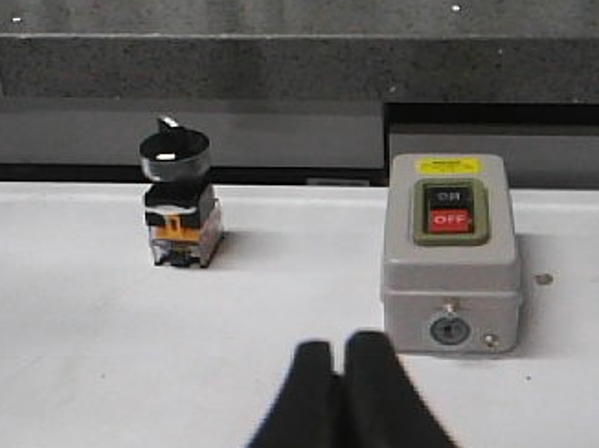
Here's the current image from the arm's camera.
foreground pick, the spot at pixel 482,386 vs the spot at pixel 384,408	The spot at pixel 384,408
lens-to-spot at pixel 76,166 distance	56.7 cm
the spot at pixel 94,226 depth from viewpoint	51.6 cm
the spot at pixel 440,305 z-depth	38.3 cm
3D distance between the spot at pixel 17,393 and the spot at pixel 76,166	20.1 cm
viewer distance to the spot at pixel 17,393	39.9 cm
